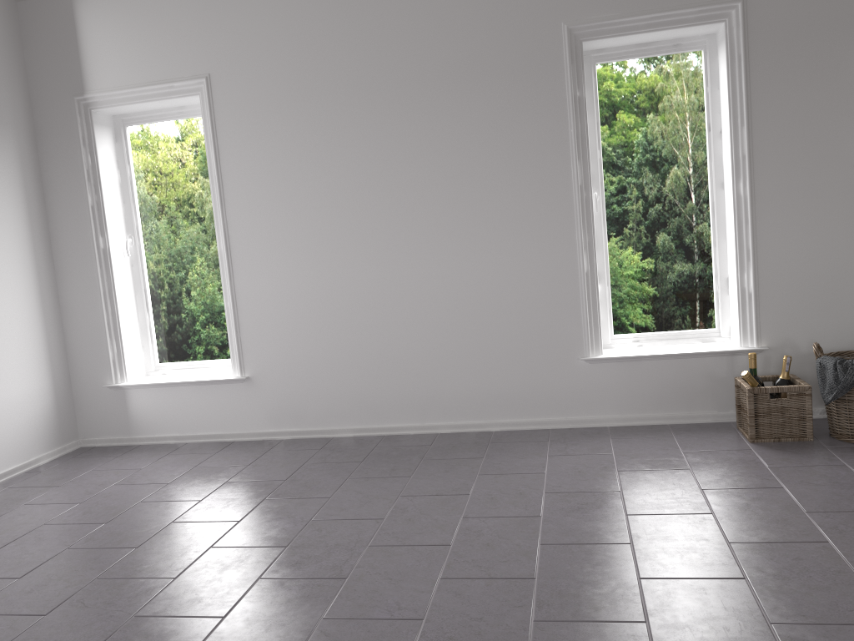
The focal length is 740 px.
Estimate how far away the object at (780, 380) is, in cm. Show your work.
Opposite edges: (790, 356), (776, 399)
Actual size ≈ 21.9 cm
Size in pixels = sqrt((790 - 776)^2 + (399 - 356)^2) = 45 px
Depth = focal length * actual size / size in pixels = 740 * 21.9 / 45 = 360.1 cm
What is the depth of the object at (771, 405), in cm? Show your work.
Opposite edges: (736, 408), (806, 408)
Actual size ≈ 32.8 cm
Size in pixels = 806 - 736 = 70 px
Depth = focal length * actual size / size in pixels = 740 * 32.8 / 70 = 346.7 cm
